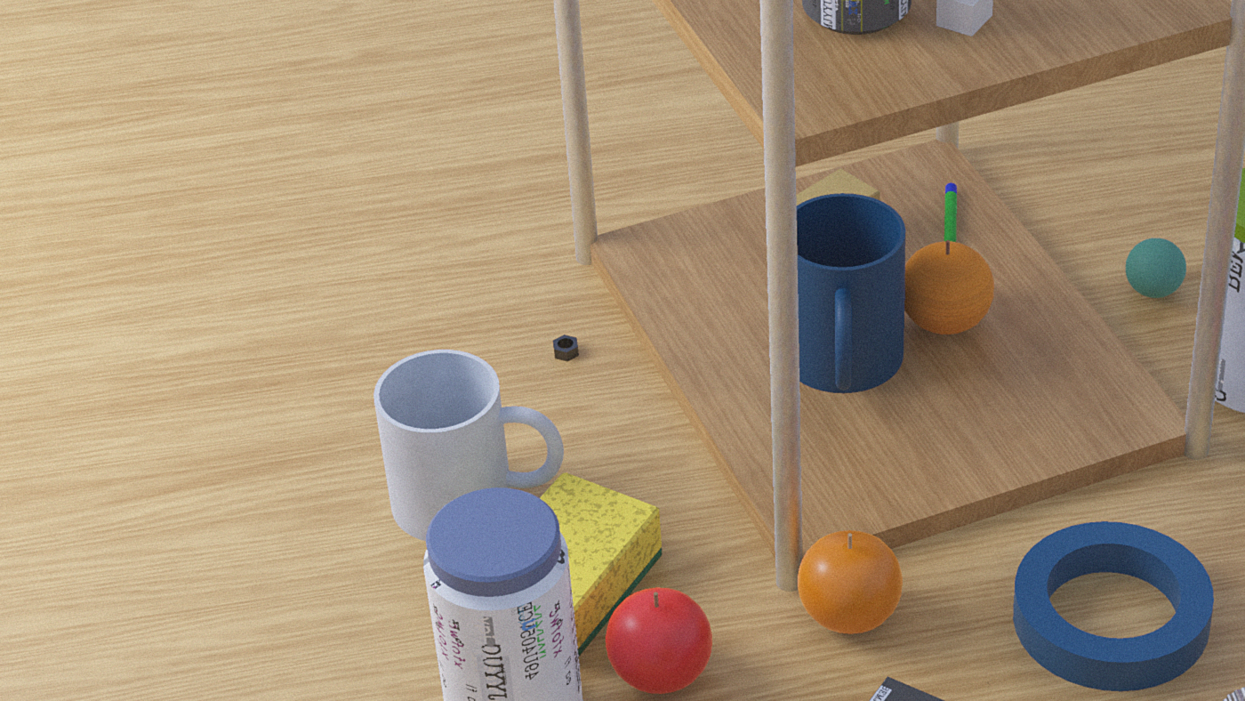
Q1. I'm trying to figure out if the nut at (566, 343) or the jar at (502, 600) is closer to the camera. Which?
A) the jar B) the nut
A1. A) the jar

Q2. I'm trying to figure out if the mug at (849, 299) or the point at (196, 101) is closer to the camera. Which?
A) the point at (196, 101) B) the mug at (849, 299)
A2. B) the mug at (849, 299)

Q3. I'm trying to figure out if the ball at (1155, 268) or the point at (445, 567) is closer to the camera. Which?
A) the ball at (1155, 268) B) the point at (445, 567)
A3. B) the point at (445, 567)

Q4. Which sits closer to the camera, the point at (1216, 58) or the point at (506, 528), in this frame?
A) the point at (506, 528) B) the point at (1216, 58)
A4. A) the point at (506, 528)

Q5. how far away is the point at (400, 475) from the camera in this shot
A) 1.6 meters B) 0.9 meters
A5. A) 1.6 meters

